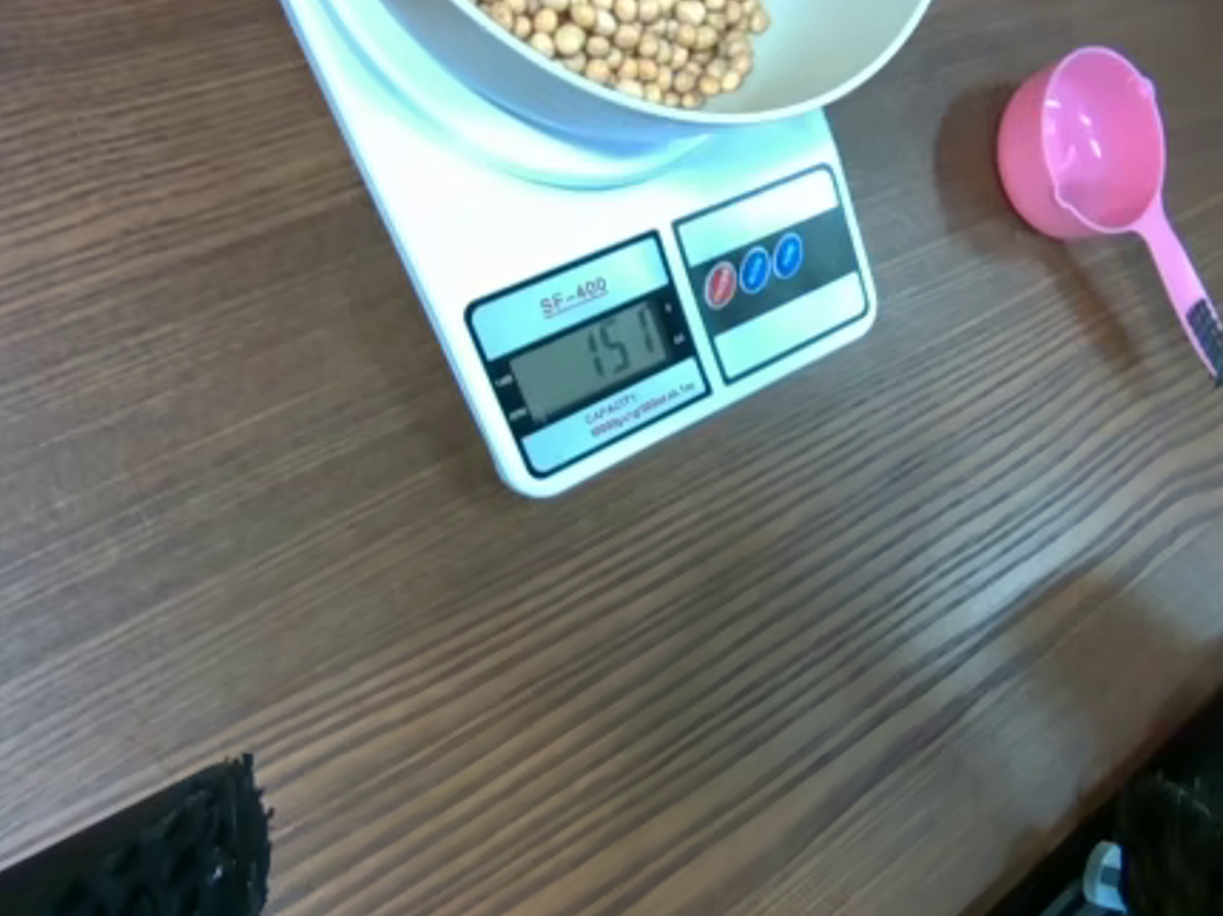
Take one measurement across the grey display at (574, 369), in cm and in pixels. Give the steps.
Physical size ≈ 4.7 cm
Opposite edges: (523, 393), (658, 331)
Size in pixels = √((658 - 523)² + (393 - 331)²) = 149 px
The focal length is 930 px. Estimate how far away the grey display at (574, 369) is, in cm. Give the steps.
Distance = focal length × physical size / size in pixels = 930 × 4.7 / 149 = 29.3 cm
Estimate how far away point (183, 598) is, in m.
0.24
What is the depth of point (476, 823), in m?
0.28
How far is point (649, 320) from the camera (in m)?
0.29
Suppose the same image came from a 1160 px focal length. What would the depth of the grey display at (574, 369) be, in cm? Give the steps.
Distance = focal length × physical size / size in pixels = 1160 × 4.7 / 149 = 36.6 cm
